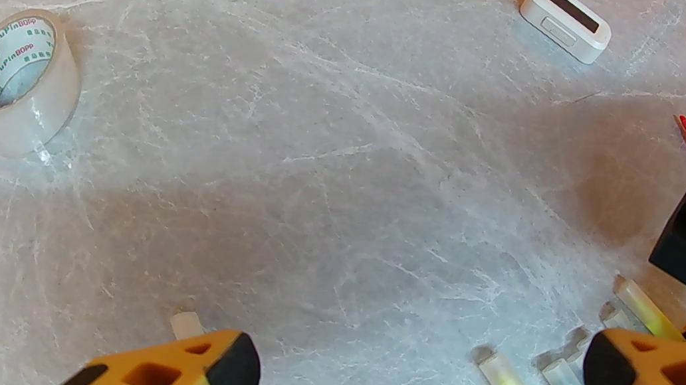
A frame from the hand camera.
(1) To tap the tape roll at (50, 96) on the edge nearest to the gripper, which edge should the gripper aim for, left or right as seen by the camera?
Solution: Right.
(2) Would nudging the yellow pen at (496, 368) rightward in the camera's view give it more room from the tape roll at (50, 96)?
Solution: Yes.
